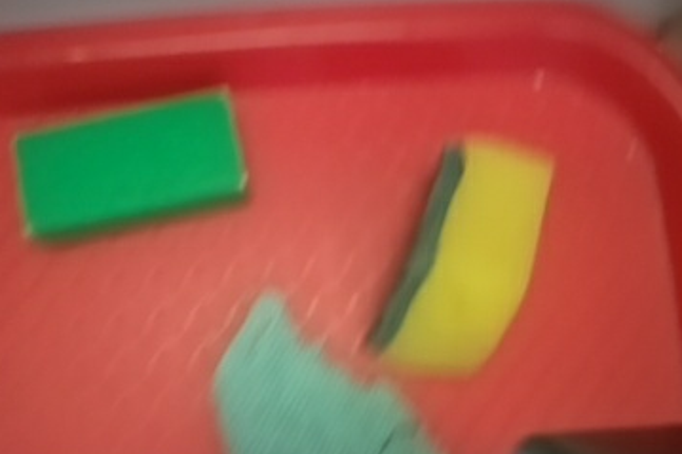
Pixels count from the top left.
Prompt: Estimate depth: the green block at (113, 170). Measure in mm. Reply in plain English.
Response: Looking through the camera, the green block at (113, 170) is about 166 millimetres away.

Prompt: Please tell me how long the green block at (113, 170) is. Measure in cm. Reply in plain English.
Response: At full length, the green block at (113, 170) measures close to 5.8 centimetres.

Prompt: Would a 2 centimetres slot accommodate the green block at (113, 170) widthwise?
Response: no

